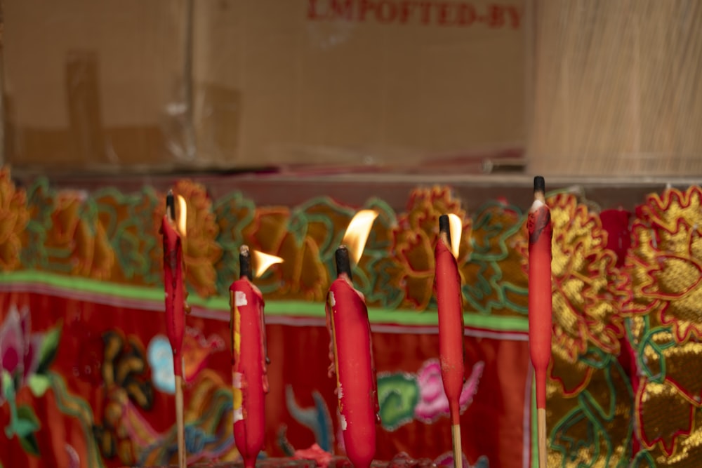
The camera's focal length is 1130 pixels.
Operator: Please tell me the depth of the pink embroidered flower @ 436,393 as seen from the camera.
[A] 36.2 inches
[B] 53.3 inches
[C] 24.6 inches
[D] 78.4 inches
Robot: A
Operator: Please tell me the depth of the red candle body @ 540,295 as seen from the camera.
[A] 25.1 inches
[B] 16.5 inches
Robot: A
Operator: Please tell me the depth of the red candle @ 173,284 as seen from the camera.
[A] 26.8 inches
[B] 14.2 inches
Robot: A
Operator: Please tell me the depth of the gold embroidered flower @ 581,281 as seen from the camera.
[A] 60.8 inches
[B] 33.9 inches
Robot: B
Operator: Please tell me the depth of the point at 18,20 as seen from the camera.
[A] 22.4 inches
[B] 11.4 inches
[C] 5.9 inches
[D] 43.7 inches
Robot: D
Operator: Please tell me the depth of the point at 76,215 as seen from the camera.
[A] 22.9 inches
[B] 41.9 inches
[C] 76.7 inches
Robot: B
